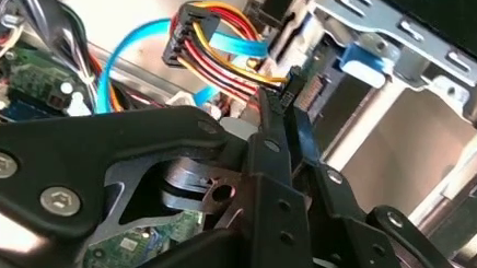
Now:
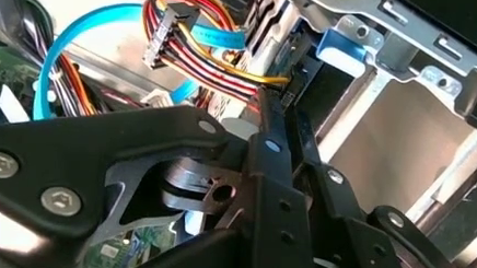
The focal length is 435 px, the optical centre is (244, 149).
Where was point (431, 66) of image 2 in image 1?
[442, 76]
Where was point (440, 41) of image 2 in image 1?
[450, 54]
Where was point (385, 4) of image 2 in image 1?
[403, 23]
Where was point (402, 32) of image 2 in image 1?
[417, 47]
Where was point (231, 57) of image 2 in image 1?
[253, 63]
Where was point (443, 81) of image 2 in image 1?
[452, 89]
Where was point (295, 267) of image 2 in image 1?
on the gripper
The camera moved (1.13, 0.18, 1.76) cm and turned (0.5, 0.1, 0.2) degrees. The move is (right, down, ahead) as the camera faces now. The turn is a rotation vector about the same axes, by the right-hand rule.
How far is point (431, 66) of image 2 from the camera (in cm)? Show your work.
Same point in image 1: (442, 76)
Lens distortion: small
Corrected for the turn = (442, 76) rotated by (-0.5, -0.1, -0.2) degrees = (441, 79)
Shift in y = 79 - 66 = 13 px
Pixels from centre = 79 - 149 = -70 px
Depth = (focal length * move down - pixels from centre * move ahead) / shift = (435 * 0.18 - (-70) * 1.76) / 13 = (78.3 - (-123.2)) / 13 = 201.5 / 13 = 15.5 cm
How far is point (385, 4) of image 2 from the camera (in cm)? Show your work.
Same point in image 1: (403, 23)
Lens distortion: small
Corrected for the turn = (403, 23) rotated by (-0.5, -0.1, -0.2) degrees = (401, 27)
Shift in y = 27 - 4 = 23 px
Pixels from centre = 27 - 149 = -122 px
Depth = (focal length * move down - pixels from centre * move ahead) / shift = (435 * 0.18 - (-122) * 1.76) / 23 = (78.3 - (-214.72)) / 23 = 293.02 / 23 = 12.7 cm
